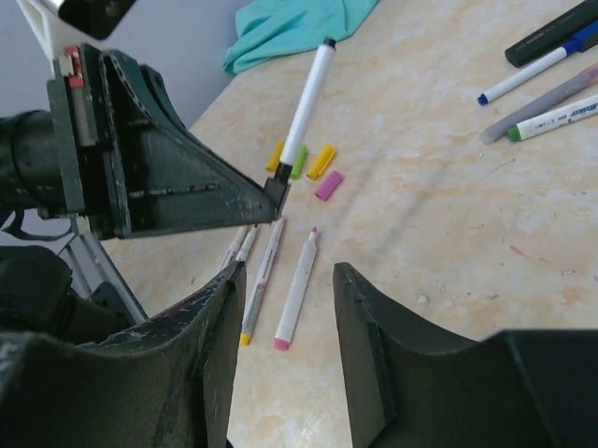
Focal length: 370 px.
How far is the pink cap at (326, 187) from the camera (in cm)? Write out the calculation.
Actual size ≈ 3.1 cm
Edge pixels: (319, 197), (339, 172)
Size in the image = √((339 − 319)² + (197 − 172)²) = 32 px
Distance from the camera = focal length × actual size / size in the image = 370 × 3.1 / 32 = 35.8 cm
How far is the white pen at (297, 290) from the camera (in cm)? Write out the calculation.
Actual size ≈ 10.8 cm
Edge pixels: (279, 349), (317, 230)
Size in the image = √((317 − 279)² + (349 − 230)²) = 125 px
Distance from the camera = focal length × actual size / size in the image = 370 × 10.8 / 125 = 32.0 cm
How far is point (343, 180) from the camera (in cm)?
35.6
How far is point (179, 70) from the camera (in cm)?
65.4
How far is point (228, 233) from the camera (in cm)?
40.8
